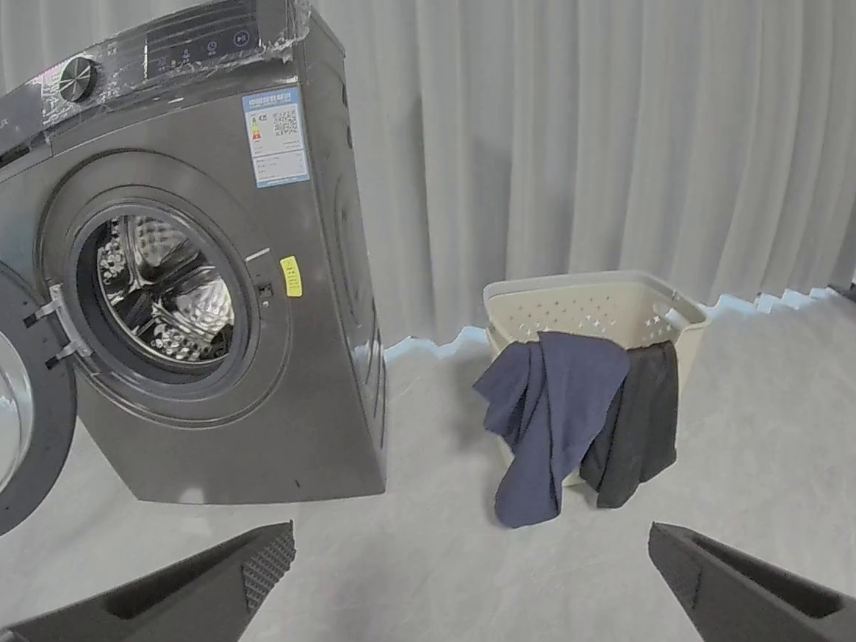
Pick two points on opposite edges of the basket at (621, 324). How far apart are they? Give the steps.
Physical size ≈ 40.5 cm
Edge pixels: (484, 303), (702, 337)
Apparent size = sqrt((702 - 484)^2 + (337 - 303)^2) = 221 px
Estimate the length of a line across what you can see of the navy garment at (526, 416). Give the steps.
Physical size ≈ 19.3 cm
Edge pixels: (480, 393), (588, 448)
Apparent size = sqrt((588 - 480)^2 + (448 - 393)^2) = 121 px
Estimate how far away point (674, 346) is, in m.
0.580
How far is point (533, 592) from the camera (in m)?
0.550
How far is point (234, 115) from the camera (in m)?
0.364
